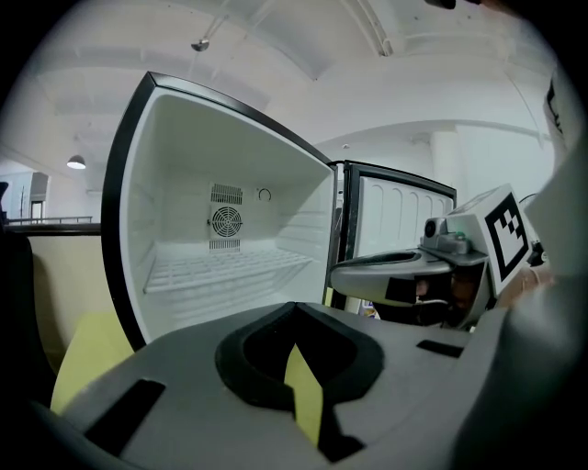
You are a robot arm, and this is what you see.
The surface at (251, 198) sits 40.2 cm from the camera.
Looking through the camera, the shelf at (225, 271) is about 23.1 cm away.
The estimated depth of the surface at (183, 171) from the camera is 25.6 cm.
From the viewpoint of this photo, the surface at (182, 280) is 16.8 cm away.
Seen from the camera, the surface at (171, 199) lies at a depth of 24.8 cm.
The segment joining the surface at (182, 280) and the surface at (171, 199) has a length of 20.4 cm.
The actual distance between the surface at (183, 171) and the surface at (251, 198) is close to 19.9 cm.
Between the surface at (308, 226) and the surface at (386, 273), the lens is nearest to the surface at (386, 273).
